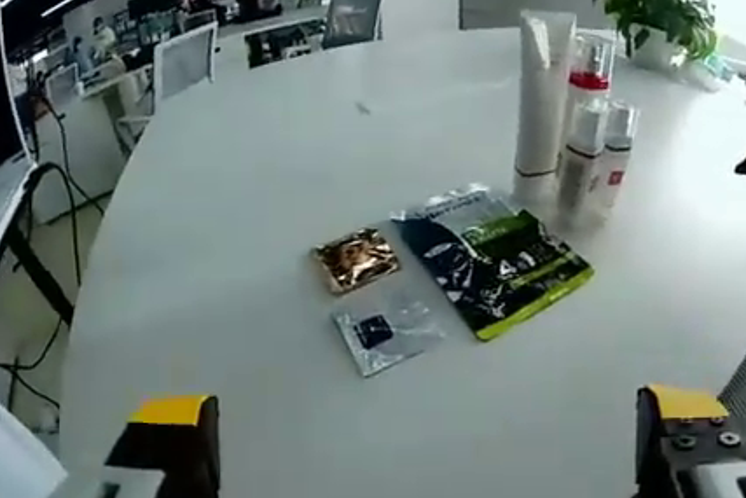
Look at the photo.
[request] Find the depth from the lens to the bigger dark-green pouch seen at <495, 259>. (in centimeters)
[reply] 29.6 centimeters.
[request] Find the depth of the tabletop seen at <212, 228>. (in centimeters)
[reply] 34.9 centimeters.
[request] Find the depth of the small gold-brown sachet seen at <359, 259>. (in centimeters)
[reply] 30.5 centimeters.
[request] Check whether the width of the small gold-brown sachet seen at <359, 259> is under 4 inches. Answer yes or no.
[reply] Yes.
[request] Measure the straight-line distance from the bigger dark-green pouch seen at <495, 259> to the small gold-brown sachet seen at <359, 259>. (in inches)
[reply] 4.4 inches.
